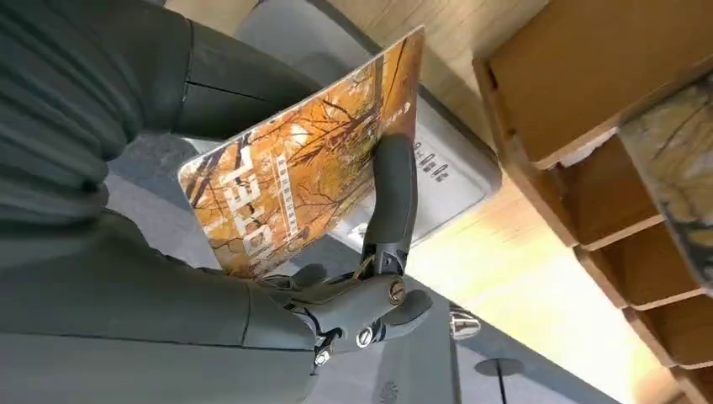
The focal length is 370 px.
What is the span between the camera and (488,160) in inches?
5.64

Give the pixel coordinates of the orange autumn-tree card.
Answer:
(303, 163)

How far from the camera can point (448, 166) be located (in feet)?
0.453

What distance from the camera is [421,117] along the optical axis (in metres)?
0.127

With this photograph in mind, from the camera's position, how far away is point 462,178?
0.465 feet

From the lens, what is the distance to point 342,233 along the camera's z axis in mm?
170

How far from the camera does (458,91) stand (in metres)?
0.148

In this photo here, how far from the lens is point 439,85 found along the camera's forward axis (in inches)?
5.81

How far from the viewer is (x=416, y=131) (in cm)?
12.8

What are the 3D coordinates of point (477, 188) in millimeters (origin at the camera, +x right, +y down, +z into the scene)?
(48, -6, 145)
